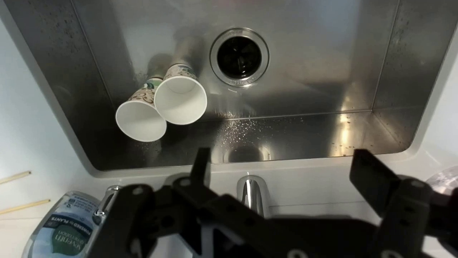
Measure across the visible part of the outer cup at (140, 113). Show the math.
Real span ≈ 9.4 cm
Endpoints: (138, 90), (143, 141)
Span in pixels = √((143 − 138)² + (141 − 90)²) = 51 px
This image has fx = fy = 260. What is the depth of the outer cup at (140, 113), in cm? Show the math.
Distance from the camera = focal length × real span ÷ span in pixels = 260 × 9.4 ÷ 51 = 47.9 cm
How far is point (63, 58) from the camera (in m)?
0.422
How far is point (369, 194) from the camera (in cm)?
13.9
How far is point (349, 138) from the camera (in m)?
0.529
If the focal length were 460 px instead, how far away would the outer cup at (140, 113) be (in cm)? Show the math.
Distance from the camera = focal length × real span ÷ span in pixels = 460 × 9.4 ÷ 51 = 84.8 cm
